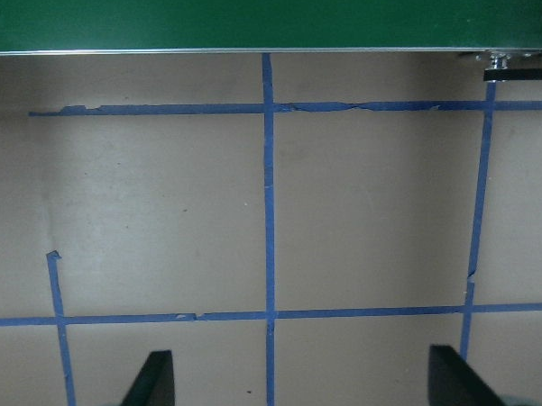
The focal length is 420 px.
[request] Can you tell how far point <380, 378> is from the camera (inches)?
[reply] 20.7 inches.
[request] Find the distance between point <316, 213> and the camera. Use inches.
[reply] About 18.6 inches from the camera.
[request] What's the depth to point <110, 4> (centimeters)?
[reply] Maybe 34.7 centimeters.
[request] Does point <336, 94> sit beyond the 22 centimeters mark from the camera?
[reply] yep
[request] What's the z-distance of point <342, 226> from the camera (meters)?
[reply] It's 0.477 meters away.
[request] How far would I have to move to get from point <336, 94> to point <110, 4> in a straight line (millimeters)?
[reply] Close to 231 millimeters.
